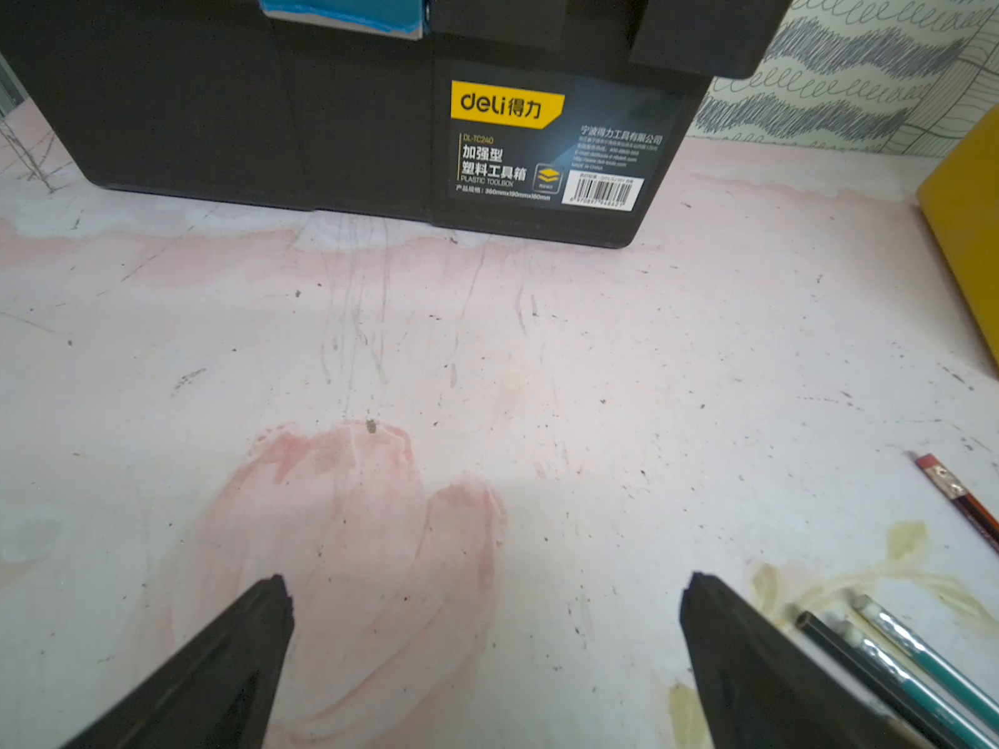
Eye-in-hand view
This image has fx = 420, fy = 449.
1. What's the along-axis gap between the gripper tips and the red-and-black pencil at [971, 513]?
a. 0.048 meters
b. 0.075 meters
b
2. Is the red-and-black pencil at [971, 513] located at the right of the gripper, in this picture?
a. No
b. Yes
b
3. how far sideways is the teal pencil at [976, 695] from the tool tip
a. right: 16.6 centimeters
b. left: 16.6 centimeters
a
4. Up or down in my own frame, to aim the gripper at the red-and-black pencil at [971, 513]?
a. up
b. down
b
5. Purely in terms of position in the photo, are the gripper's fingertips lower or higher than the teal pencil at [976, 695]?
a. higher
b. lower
a
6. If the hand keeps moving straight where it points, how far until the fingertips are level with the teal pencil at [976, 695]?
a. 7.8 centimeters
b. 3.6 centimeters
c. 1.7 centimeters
c
